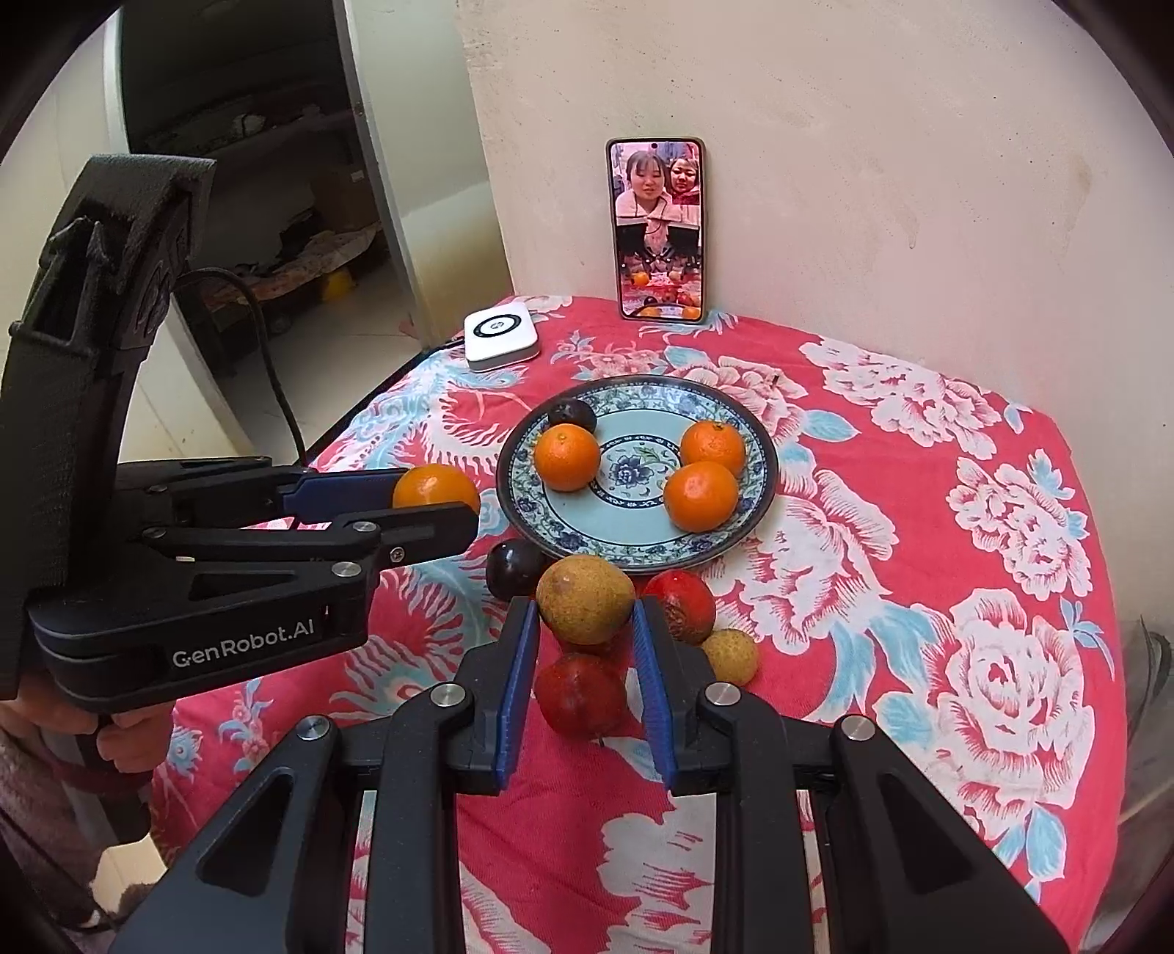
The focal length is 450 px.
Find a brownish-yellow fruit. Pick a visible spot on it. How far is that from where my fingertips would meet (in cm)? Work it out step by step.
Where the fingertips would meet: pixel (592, 618), depth ~ 12.9 cm
Brownish-yellow fruit: pixel (585, 599), depth ~ 11.3 cm
Ahead = object depth - fingertip depth = 11.3 - 12.9 = -1.6 cm
Right of the fingertips ~ -0.2 cm
Down from the fingertips ~ -1.0 cm
Distance = sqrt(ahead**2 + right**2 + down**2) = sqrt((-1.6)**2 + (-0.2)**2 + (-1.0)**2) = 1.9 cm
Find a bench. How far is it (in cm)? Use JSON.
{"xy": [954, 660], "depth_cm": 14.4}
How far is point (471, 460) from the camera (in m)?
0.270
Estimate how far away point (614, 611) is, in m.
0.115
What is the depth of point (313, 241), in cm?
238.1
